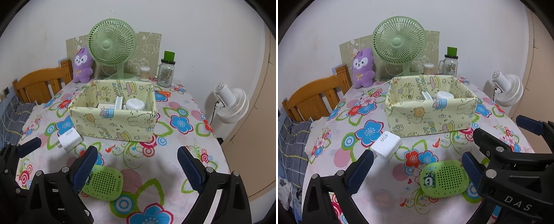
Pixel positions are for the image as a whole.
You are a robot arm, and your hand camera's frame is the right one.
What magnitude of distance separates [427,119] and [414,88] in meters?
0.15

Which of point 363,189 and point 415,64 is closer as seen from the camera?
point 363,189

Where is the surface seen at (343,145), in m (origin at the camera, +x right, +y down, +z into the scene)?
(-0.202, 0.067, 0.233)

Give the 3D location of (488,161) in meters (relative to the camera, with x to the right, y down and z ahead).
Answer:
(0.167, 0.094, 0.191)

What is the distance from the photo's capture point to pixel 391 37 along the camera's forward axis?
0.29 m

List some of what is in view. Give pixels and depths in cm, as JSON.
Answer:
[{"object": "green perforated speaker", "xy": [444, 179], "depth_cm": 16.9}, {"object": "yellow fabric box", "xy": [429, 119], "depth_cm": 21.6}, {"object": "white charger block", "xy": [387, 145], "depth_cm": 20.7}]

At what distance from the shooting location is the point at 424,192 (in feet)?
0.52

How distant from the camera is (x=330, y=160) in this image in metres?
0.19

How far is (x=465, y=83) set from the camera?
0.52 meters

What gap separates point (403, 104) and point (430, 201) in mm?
180

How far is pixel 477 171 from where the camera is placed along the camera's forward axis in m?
0.07

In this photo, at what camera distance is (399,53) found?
34.4cm

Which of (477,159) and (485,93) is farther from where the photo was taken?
(485,93)

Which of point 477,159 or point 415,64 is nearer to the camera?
point 477,159

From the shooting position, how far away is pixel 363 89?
0.49 metres

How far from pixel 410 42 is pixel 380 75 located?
1.081 feet

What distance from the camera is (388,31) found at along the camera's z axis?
0.919 feet

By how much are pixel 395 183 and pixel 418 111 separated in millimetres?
144
